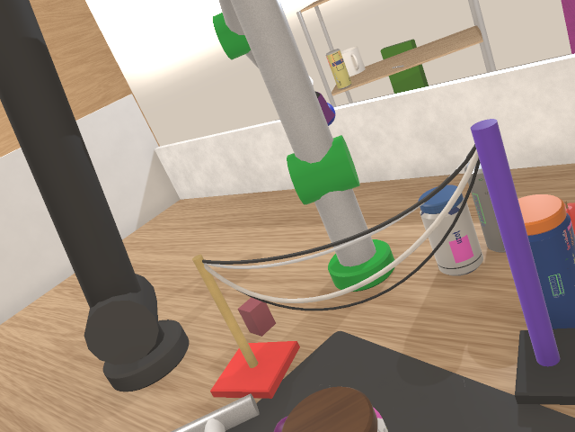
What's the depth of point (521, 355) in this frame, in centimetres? 56.1 centimetres
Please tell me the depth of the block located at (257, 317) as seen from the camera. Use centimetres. 81.4 centimetres
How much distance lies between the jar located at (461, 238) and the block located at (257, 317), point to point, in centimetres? 31.9 centimetres
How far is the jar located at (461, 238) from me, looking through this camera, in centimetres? 72.8 centimetres
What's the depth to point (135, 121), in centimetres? 163.4 centimetres
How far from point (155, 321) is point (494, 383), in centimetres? 48.2 centimetres
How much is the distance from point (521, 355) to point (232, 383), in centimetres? 36.3 centimetres
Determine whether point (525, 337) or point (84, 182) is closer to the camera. point (525, 337)
